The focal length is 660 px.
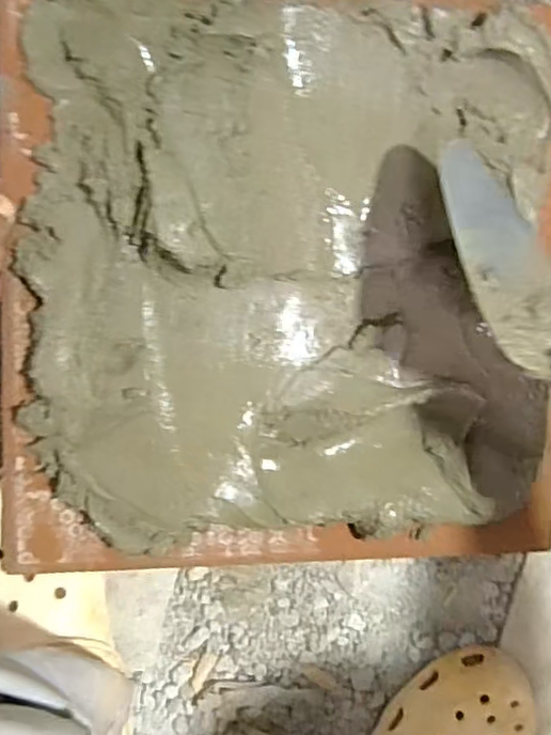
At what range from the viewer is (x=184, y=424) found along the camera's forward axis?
0.44 metres

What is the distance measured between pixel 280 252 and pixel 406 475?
17.7 cm

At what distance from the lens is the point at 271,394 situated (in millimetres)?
445

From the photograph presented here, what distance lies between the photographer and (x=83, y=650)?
41.9cm

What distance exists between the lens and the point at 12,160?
414 mm

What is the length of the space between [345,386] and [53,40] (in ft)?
0.94

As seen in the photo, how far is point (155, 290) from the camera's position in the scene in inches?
16.96

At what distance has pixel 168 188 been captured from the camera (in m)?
0.40

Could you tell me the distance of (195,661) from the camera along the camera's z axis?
0.52m

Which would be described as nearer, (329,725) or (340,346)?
(340,346)

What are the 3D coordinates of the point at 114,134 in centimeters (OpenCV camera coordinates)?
(-9.9, -14.3, 40.7)

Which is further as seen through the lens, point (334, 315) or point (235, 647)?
point (235, 647)

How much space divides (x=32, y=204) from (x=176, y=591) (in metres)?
0.30

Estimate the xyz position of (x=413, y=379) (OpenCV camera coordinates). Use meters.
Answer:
(0.096, 0.009, 0.465)

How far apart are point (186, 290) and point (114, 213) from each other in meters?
0.07

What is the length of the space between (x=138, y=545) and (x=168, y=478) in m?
0.05

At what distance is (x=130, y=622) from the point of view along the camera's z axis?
0.49 m

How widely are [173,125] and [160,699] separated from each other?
43.4 cm

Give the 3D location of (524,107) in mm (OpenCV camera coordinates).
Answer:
(170, -177, 464)

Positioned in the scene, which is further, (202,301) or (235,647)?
(235,647)

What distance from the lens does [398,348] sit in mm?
458
